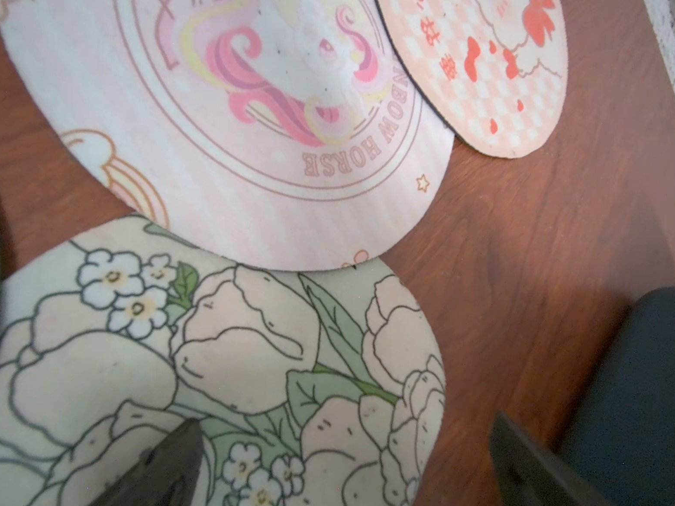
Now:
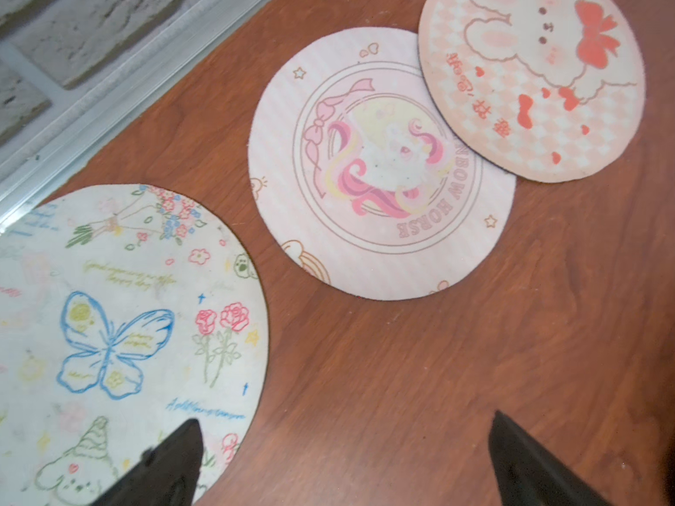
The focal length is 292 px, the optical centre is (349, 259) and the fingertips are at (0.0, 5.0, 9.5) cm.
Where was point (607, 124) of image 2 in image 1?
[537, 108]
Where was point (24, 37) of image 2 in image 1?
out of view
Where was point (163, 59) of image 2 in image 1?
out of view
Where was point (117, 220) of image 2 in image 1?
out of view
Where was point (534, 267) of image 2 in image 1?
[458, 251]
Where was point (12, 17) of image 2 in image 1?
out of view
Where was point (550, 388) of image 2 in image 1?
[459, 394]
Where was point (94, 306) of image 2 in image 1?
out of view
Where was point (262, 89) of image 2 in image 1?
out of view
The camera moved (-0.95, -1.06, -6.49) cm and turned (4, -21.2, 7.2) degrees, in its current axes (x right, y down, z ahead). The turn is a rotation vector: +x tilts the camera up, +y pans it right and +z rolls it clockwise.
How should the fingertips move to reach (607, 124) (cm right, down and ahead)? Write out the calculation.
Match in image 1: (537, 108)
Lens distortion: small
Without the rotation = (537, 108) rotated by (-4, 21.2, -7.2) degrees = (702, 43)
Disparity in x = 702 - 607 = 95 px
Pixels from centre = 702 - 349 = 353 px
Depth = (focal length · move right - pixels from centre · move ahead) / disparity = (292 · (-0.95) - 353 · (-6.49)) / 95 = (-277.4 - (-2290.97)) / 95 = 2013.57 / 95 = 21.2 cm
Right of the camera ≈ 18.8 cm
Down from the camera ≈ -9.2 cm
Offset = (right, down, depth) - fingertips = (18.8, -9.2, 21.2) - (0.0, 5.0, 9.5) = (18.8, -14.2, 11.7) cm
Between the fingers? no
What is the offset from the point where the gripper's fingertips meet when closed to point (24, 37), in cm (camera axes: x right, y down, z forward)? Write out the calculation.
Match in image 1: out of view, so can't triangulate
Depth by eye ≈ 16.2 cm
Right of the camera ≈ -18.0 cm
Down from the camera ≈ -11.6 cm
Offset = (right, down, depth) - fingertips = (-18.0, -11.6, 16.2) - (0.0, 5.0, 9.5) = (-18.0, -16.6, 6.7) cm
Between the fingers? no
